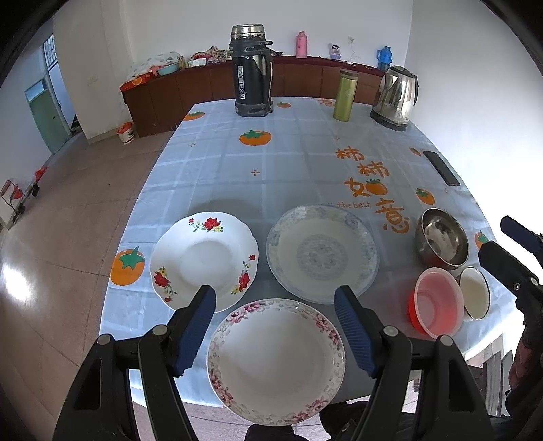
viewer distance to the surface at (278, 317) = 10.8 in
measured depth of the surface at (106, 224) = 55.3 in
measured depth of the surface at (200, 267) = 12.6 in
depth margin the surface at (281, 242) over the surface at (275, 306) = 2.5 in
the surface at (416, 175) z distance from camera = 18.2 in
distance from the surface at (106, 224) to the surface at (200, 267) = 68.6 in
